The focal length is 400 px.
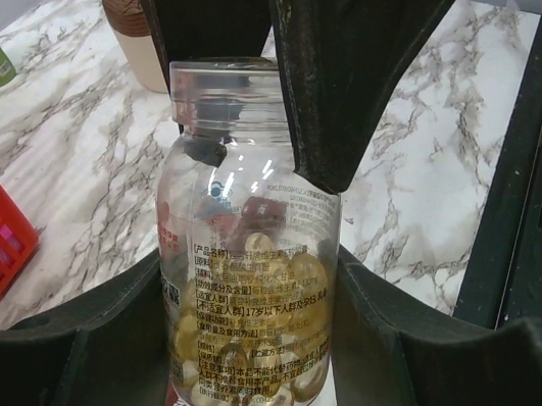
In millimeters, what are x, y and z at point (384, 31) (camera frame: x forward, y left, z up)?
(85, -24, 37)

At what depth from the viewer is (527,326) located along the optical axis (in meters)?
0.035

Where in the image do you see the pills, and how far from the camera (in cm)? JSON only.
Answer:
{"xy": [248, 368], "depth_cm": 9.9}

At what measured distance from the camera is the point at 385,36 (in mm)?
86

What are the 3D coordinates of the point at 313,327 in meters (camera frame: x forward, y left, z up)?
(0.105, -0.011, -0.033)

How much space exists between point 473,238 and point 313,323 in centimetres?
31.0

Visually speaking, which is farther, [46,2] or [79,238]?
[46,2]

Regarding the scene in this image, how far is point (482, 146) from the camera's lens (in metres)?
0.419

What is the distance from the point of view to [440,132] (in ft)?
1.420

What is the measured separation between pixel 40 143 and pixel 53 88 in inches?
3.83

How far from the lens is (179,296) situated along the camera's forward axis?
0.102 meters

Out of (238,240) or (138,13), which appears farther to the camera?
(138,13)

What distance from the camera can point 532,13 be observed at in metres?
0.574

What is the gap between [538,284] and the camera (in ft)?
1.102

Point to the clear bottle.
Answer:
[238,206]

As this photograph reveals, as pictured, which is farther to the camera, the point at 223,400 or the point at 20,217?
the point at 20,217

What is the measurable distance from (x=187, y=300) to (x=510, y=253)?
1.143 feet

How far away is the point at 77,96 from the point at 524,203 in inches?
20.58

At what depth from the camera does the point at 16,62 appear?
0.550 m
